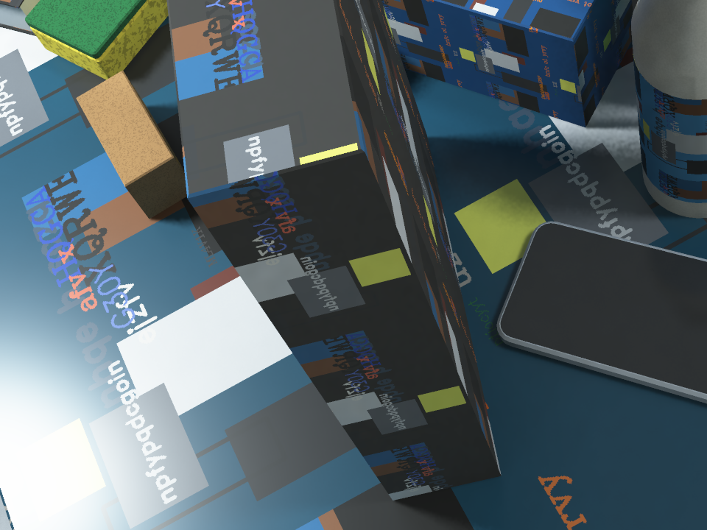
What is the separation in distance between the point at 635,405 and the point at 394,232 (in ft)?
0.809

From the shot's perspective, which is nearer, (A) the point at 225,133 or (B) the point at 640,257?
(A) the point at 225,133

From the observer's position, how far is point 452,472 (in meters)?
0.590

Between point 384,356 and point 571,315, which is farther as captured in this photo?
point 571,315

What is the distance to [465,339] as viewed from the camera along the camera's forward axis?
1.947 ft

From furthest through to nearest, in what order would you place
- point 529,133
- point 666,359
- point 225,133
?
point 529,133
point 666,359
point 225,133

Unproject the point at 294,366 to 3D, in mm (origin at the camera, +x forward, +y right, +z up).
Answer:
(655, -30, -51)

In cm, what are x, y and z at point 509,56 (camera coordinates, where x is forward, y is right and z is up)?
(65.5, 7.8, 10.4)

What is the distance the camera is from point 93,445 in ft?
2.167

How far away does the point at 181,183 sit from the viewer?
0.706m

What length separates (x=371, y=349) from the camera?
0.468m

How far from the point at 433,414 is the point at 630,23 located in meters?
0.265

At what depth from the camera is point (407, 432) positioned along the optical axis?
1.774 ft

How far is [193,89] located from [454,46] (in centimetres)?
31.1

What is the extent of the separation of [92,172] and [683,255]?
32.9 cm

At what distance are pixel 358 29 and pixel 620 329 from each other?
24.1 cm

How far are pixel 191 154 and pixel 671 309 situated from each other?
0.313 meters

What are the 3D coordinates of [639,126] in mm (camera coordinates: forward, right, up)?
(613, 134, 65)

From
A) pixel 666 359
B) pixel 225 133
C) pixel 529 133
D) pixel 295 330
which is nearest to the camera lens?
pixel 225 133

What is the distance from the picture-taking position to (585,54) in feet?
2.089

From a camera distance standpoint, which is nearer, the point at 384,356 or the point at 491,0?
the point at 384,356

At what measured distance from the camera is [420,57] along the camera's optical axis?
0.702 m

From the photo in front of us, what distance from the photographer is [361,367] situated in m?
0.480
